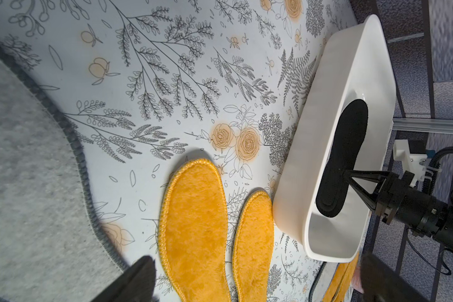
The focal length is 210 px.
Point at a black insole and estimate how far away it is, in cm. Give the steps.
Location: (343, 159)
Edges: (325, 215), (360, 99)
Size in the image = √((360 − 325)² + (215 − 99)²) = 121 px
Physical size ≈ 23.8 cm
Depth = focal length × physical size / size in the image = 210 × 23.8 / 121 = 41.3 cm
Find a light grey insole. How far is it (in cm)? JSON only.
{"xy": [27, 248], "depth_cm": 13.0}
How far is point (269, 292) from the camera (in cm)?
33.8
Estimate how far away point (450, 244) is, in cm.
30.1
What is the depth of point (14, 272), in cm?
12.8
